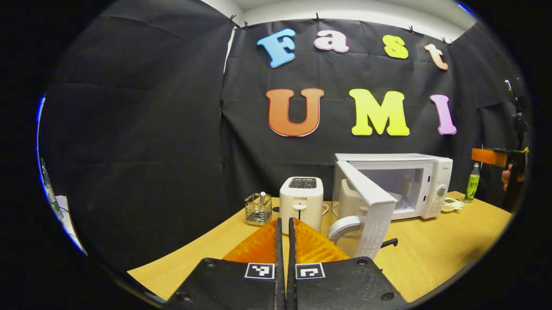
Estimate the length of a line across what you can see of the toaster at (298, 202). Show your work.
True span: about 10.9 cm
Endpoints: (279, 202), (322, 204)
Apparent span = sqrt((322 - 279)^2 + (204 - 202)^2) = 43 px
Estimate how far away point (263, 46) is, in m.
0.872
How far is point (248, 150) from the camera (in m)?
0.839
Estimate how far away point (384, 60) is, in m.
0.769
